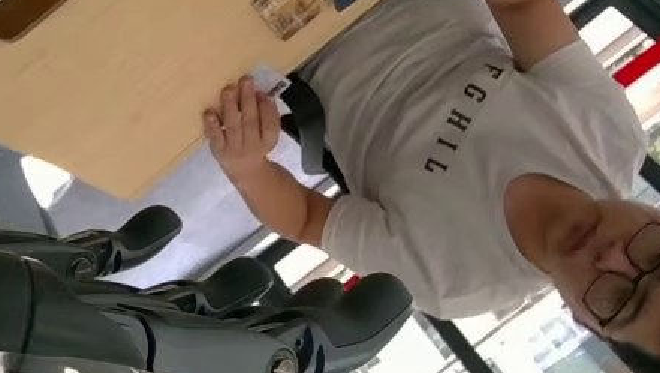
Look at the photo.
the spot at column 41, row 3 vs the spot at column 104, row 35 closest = the spot at column 41, row 3
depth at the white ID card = 76.5 centimetres
